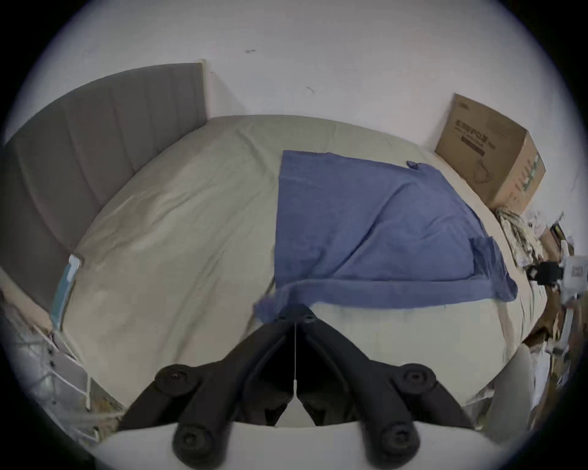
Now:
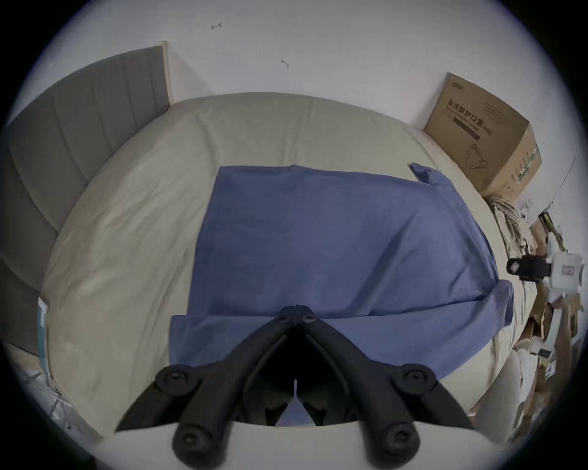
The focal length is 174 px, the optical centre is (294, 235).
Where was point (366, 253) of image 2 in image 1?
[381, 234]
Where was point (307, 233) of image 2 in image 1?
[338, 217]
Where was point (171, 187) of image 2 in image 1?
[227, 180]
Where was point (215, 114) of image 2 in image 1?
[254, 131]
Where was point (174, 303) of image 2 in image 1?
[233, 255]
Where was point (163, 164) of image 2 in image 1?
[216, 163]
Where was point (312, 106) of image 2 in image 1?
[335, 129]
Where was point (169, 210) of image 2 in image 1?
[227, 195]
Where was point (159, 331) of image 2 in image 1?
[215, 277]
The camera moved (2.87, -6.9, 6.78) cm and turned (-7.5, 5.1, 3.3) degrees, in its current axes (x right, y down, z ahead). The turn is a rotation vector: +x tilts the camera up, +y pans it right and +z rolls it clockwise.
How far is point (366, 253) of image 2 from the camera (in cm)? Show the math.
Same point in image 1: (381, 234)
Lens distortion: too large to triangulate
Depth ≈ 21.3 cm
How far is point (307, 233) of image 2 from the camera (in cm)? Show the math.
Same point in image 1: (338, 217)
Lens distortion: small
With the camera's turn undone = (338, 217) rotated by (7.5, -5.1, -3.3) degrees = (321, 192)
Disparity in y = 192 - 233 = -41 px
Pixels from centre = 192 - 235 = -43 px
Depth = (focal length · move down - pixels from centre · move ahead) / disparity = (174 · (-6.9) - (-43) · 6.78) / (-41) = (-1200.6 - (-291.54)) / (-41) = -909.06 / (-41) = 22.2 cm
